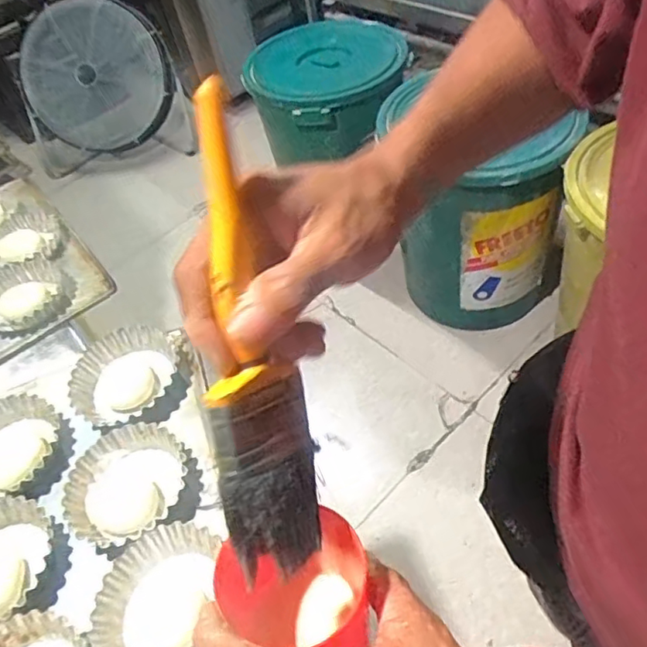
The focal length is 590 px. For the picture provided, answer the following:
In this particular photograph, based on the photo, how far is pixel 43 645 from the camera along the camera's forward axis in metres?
0.425

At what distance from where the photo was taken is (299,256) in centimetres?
24.5

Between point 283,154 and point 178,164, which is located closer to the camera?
point 283,154

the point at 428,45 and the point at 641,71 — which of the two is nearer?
the point at 641,71

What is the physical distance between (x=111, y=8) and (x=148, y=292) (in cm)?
87.3

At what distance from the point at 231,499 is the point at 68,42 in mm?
2023

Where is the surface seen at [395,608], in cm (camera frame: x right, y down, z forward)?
(3.2, 12.7, 26.9)

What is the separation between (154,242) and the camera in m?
1.905

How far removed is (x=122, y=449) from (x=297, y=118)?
1012mm

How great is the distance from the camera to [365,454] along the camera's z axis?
51.61 inches

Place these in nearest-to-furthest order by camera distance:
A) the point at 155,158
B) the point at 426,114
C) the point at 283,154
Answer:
the point at 426,114, the point at 283,154, the point at 155,158

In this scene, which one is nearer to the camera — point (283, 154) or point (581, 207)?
point (581, 207)

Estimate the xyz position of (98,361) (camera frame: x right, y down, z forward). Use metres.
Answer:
(-0.213, 0.035, 0.565)

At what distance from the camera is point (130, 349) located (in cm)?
58.5

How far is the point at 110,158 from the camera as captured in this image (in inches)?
78.79

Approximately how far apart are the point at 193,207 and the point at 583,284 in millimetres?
1305

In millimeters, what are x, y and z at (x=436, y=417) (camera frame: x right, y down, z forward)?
(260, 216, 1367)

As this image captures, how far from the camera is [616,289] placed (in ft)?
0.901

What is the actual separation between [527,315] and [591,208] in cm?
51.5

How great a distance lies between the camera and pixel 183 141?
2163 mm

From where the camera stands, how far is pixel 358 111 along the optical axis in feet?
4.642

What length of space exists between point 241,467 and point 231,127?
1988 millimetres

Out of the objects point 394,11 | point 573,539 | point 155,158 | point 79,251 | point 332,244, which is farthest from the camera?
point 155,158
